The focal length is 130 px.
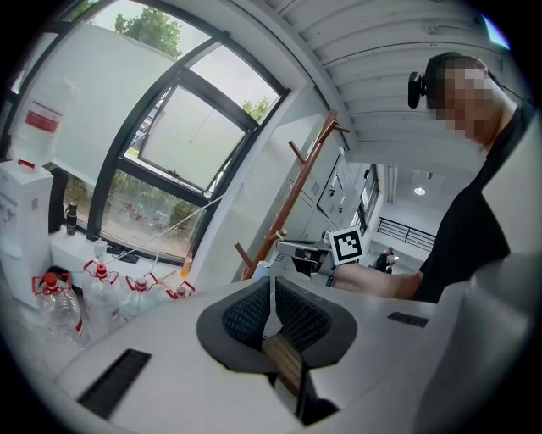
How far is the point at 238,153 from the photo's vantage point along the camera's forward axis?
110.8 cm

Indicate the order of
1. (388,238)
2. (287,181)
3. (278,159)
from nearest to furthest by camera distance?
(287,181)
(278,159)
(388,238)

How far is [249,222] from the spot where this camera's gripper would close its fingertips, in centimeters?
57.1

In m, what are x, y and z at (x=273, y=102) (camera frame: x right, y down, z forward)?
(0.010, -1.283, 1.176)

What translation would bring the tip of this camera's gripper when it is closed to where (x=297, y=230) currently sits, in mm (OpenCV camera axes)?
(140, 33, 648)

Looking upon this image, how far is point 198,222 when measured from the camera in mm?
1194

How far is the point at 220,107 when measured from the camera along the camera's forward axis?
89.3cm

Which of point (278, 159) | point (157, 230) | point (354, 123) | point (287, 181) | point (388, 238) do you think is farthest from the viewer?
point (388, 238)

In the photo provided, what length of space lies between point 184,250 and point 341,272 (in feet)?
4.76

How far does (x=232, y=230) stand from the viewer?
0.76 m

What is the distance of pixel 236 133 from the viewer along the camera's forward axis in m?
1.14

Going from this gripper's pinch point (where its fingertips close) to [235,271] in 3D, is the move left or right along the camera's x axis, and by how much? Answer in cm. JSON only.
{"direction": "left", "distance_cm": 19.6}

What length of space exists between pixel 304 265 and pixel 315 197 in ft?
1.82

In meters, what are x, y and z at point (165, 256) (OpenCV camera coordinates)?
(-1.047, 0.396, 1.001)

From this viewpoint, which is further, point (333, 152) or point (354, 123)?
point (354, 123)

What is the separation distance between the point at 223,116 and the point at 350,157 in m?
1.93

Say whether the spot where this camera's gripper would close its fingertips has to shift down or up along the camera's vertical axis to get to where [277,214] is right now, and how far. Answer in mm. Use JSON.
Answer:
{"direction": "up", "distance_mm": 62}

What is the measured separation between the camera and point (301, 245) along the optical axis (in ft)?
0.95

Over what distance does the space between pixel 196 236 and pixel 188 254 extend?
7.56 inches

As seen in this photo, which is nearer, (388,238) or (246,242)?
(246,242)

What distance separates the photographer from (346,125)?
4.624 feet

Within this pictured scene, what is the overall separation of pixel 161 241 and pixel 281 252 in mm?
1333

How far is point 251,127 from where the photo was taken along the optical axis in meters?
1.09

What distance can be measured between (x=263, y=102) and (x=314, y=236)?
1.48 metres

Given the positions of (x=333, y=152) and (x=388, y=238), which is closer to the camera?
(x=333, y=152)

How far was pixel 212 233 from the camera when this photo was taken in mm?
992

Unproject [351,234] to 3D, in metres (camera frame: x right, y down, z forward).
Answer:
(0.163, 0.038, 0.239)
